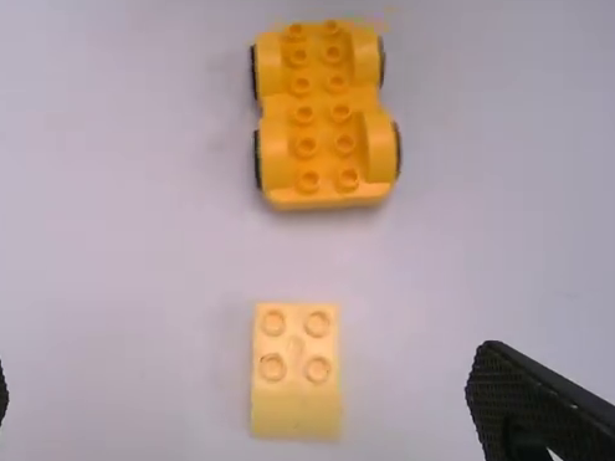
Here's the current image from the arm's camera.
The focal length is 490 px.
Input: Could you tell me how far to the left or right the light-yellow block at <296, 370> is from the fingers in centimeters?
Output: right: 2.1 centimeters
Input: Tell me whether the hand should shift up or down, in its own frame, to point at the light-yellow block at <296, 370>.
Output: down
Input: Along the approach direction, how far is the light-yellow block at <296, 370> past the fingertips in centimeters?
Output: 5.8 centimeters
